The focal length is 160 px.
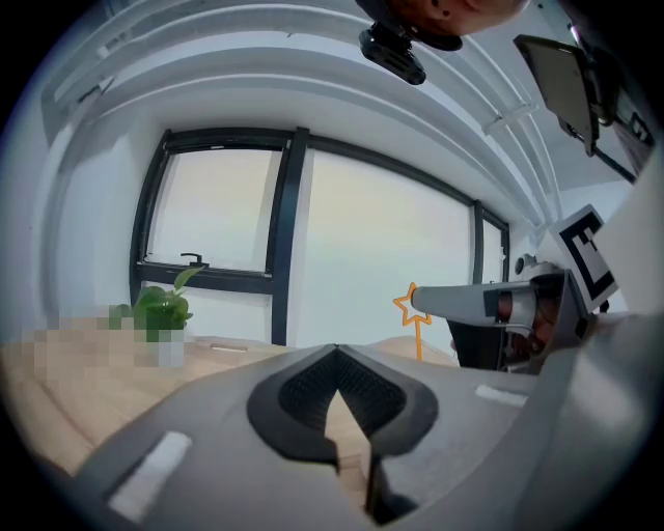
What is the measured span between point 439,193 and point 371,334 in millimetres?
1209

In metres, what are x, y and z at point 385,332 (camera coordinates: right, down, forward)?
(0.346, 0.441, 0.970)

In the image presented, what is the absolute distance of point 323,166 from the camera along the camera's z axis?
842mm

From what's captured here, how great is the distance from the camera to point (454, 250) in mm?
1122

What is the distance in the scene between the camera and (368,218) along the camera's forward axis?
0.916 m

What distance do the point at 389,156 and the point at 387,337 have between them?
3.993 ft

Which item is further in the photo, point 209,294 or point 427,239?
point 427,239

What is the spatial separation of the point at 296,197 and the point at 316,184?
20.6cm

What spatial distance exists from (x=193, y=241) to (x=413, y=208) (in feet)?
4.503

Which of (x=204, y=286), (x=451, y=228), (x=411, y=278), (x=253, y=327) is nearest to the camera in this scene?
(x=204, y=286)

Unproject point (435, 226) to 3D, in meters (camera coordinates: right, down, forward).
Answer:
(0.775, -0.303, 1.054)

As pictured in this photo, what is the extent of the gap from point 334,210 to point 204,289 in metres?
0.832

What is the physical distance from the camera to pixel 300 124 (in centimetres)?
68.5

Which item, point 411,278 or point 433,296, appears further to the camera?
point 411,278

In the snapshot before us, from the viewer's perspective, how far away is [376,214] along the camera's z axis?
927 mm

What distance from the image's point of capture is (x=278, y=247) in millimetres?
703

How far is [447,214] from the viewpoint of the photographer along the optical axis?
1.092 meters

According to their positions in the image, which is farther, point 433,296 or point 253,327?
point 253,327

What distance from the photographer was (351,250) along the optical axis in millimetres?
894

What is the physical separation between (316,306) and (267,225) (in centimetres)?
51.3

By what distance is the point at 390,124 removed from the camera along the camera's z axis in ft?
2.019

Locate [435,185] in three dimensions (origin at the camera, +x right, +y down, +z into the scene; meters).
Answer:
(0.785, -0.628, 1.006)

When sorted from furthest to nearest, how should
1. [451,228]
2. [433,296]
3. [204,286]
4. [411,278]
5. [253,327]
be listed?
[451,228] → [411,278] → [253,327] → [204,286] → [433,296]
